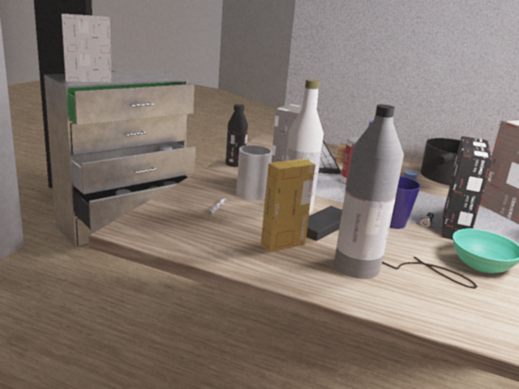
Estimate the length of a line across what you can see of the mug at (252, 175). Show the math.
True size ≈ 13.7 cm
Edges: (250, 199), (256, 145)
Size in pixels = sqrt((256 - 250)^2 + (199 - 145)^2) = 54 px
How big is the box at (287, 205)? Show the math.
True size ≈ 17.9 cm
Edges: (283, 248), (292, 160)
Size in pixels = sqrt((292 - 283)^2 + (248 - 160)^2) = 88 px
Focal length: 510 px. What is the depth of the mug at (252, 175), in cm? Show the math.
Distance from the camera = focal length * true size / size in pixels = 510 * 13.7 / 54 = 129.4 cm
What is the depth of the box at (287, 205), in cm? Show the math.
Distance from the camera = focal length * true size / size in pixels = 510 * 17.9 / 88 = 103.7 cm
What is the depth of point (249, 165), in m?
1.195
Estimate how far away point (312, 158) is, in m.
1.128
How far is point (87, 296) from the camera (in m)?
2.154
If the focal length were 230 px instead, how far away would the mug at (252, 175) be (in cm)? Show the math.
Distance from the camera = focal length * true size / size in pixels = 230 * 13.7 / 54 = 58.4 cm
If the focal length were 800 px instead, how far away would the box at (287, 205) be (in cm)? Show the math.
Distance from the camera = focal length * true size / size in pixels = 800 * 17.9 / 88 = 162.7 cm
